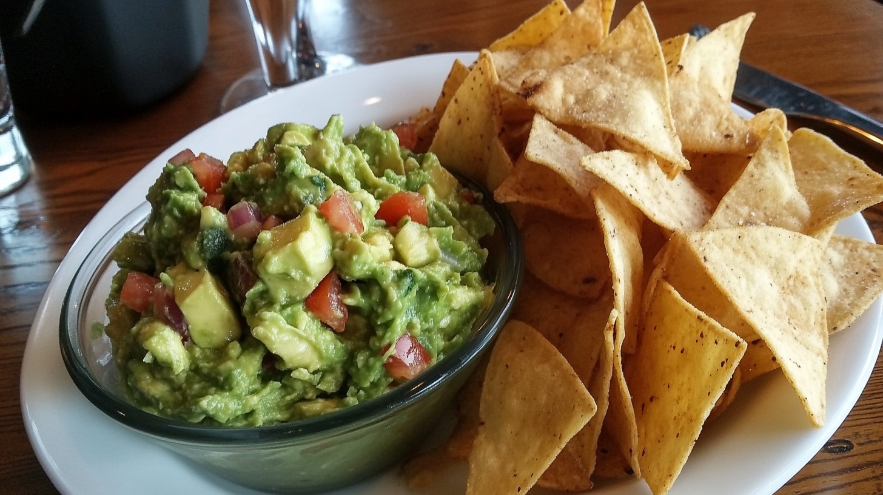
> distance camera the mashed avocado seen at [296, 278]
9.5 in
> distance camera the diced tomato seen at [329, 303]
9.7 in
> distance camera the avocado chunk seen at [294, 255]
9.4 in
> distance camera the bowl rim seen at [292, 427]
9.6 in
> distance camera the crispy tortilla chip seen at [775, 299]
10.5 in
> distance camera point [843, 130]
13.9 in
